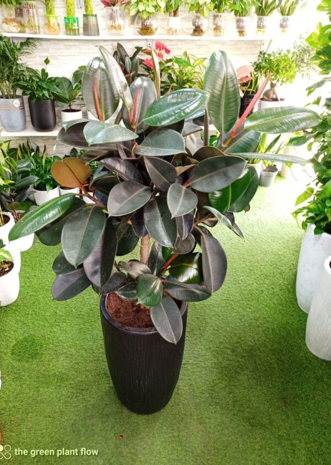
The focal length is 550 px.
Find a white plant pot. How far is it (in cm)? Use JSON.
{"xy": [23, 240], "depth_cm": 314.3}
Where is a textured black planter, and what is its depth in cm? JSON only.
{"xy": [142, 362], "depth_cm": 209.0}
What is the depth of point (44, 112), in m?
3.492
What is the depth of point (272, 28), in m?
4.012
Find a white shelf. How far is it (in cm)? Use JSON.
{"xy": [139, 37], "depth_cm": 348.6}
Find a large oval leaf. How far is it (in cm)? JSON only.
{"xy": [221, 91], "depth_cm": 168.9}
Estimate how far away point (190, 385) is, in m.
2.401
